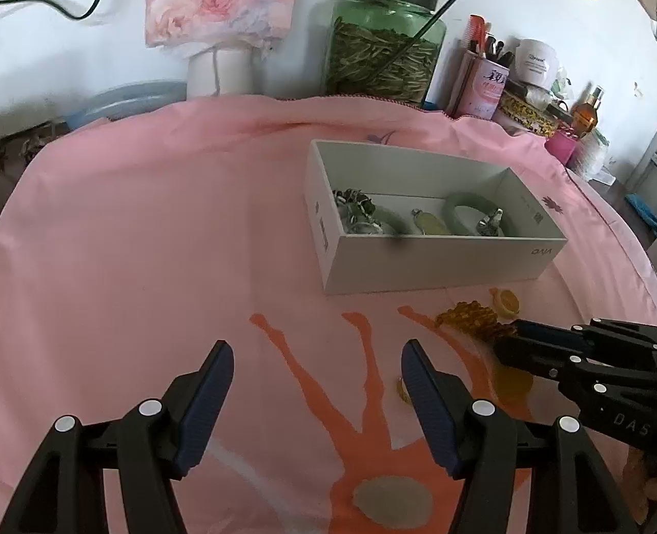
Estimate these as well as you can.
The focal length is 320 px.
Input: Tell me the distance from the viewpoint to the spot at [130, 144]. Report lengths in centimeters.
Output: The camera is 22.4 cm from the spot at [130, 144].
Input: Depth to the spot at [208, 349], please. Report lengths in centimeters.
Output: That's 14.7 cm.
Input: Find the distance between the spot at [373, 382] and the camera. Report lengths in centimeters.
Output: It's 15.2 cm away.
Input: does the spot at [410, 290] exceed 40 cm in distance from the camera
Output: no
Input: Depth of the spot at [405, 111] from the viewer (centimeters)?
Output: The depth is 28.3 cm.
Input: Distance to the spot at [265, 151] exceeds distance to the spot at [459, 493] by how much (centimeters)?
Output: I'd say 13.7 cm.
